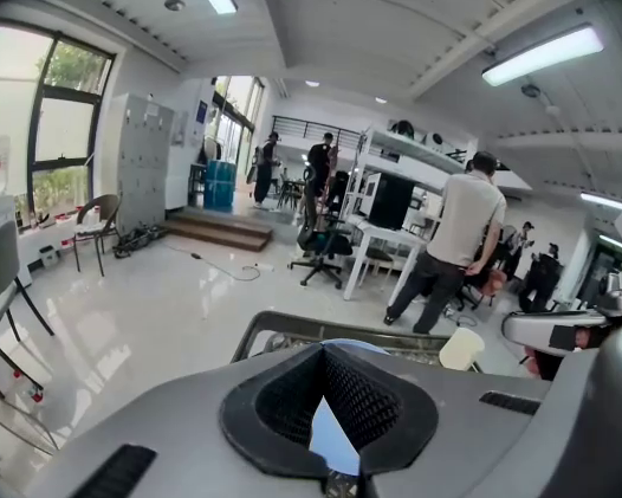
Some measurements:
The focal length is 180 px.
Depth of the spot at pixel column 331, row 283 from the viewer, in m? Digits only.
1.92
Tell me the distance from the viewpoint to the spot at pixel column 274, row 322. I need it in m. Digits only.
0.40
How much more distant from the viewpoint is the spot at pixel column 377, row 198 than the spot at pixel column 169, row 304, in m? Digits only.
0.34
